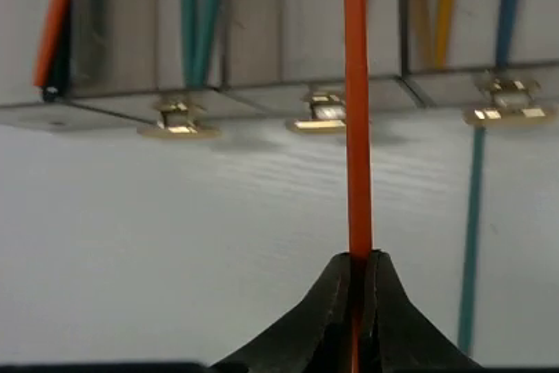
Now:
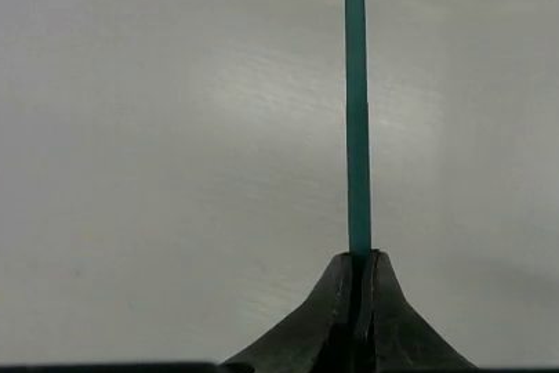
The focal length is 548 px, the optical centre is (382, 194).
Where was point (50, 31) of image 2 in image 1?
[20, 206]
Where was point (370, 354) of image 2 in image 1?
on the gripper
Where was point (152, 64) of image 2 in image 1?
[104, 230]
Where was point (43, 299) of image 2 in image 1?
out of view
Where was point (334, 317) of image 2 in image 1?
on the gripper
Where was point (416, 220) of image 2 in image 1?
hidden
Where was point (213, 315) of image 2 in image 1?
out of view
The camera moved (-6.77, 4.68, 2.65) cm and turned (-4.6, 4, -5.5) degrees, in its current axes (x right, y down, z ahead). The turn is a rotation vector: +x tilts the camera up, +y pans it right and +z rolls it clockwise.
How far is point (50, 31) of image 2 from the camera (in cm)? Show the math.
Same point in image 1: (20, 206)
Lens distortion: small
Corrected for the turn = (20, 206) rotated by (4.6, -4, 5.5) degrees = (-37, 123)
Disparity in y = 123 - 31 = 92 px
Pixels from centre = 123 - 194 = -71 px
Depth = (focal length * move down - pixels from centre * move ahead) / disparity = (548 * 4.68 - (-71) * 2.65) / 92 = (2564.64 - (-188.15)) / 92 = 2752.79 / 92 = 29.9 cm
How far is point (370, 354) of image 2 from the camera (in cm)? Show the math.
Same point in image 1: it moves with the camera, so can't triangulate
Depth: about 8.2 cm
